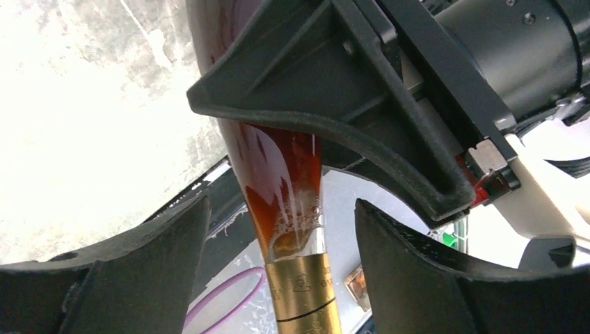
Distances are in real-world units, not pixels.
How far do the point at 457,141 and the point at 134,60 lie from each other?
0.817ft

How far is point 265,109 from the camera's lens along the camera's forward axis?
0.360 ft

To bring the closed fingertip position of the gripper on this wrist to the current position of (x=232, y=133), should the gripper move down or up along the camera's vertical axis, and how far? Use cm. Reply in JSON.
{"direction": "up", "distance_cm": 3.2}

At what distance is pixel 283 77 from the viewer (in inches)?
4.34

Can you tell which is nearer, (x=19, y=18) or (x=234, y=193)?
(x=19, y=18)

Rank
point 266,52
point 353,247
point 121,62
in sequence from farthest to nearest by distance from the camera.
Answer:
point 353,247, point 121,62, point 266,52

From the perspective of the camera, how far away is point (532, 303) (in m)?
0.043

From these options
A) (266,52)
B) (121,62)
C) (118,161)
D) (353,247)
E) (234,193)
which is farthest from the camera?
(353,247)

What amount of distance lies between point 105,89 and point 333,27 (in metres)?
0.217

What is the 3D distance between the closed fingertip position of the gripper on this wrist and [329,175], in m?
0.286

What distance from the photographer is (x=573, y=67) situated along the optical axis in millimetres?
99

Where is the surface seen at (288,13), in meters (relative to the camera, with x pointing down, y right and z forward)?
(-0.059, -0.002, 0.113)

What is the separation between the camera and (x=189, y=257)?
12.1 cm

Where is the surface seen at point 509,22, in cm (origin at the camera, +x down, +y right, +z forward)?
(-4.9, 7.2, 9.9)

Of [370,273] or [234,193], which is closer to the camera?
[370,273]

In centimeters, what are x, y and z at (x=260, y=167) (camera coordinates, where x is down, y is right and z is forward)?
(-0.1, -1.4, 12.3)

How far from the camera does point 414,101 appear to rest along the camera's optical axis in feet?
0.274

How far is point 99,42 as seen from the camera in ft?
0.744

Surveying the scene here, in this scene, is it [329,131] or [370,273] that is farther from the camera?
[370,273]

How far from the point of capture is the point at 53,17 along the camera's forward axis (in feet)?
0.680

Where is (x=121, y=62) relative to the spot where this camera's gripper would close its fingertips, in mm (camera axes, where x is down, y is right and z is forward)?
(-103, -133, 90)

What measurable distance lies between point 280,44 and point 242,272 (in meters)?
0.346

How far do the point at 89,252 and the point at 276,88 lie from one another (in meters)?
0.077

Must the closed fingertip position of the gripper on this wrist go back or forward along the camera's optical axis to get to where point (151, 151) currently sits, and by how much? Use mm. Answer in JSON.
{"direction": "forward", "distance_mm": 131}

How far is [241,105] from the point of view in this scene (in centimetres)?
11.6

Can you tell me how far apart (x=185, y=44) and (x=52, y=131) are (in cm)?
12.6

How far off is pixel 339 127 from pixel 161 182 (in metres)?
0.252
